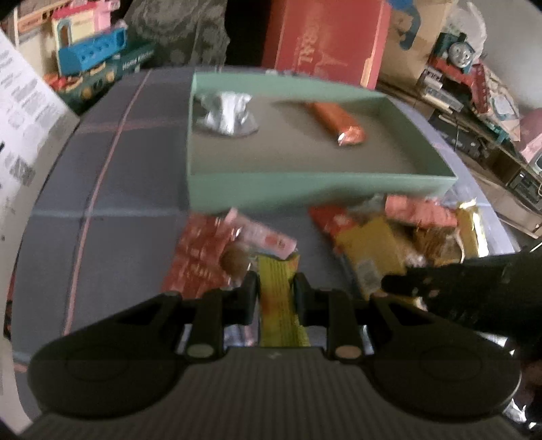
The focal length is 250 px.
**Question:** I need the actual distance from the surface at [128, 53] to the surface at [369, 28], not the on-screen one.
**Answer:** around 778mm

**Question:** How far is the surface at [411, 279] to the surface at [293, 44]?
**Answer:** around 648mm

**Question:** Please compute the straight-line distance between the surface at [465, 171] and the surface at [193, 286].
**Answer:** around 613mm

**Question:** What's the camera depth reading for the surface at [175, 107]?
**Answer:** around 364mm

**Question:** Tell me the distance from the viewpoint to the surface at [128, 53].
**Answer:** around 626mm

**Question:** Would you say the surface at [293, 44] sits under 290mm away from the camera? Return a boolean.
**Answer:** false

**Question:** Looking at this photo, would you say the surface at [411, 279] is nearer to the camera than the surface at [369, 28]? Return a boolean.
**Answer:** true

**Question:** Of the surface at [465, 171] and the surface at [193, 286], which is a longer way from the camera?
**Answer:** the surface at [465, 171]

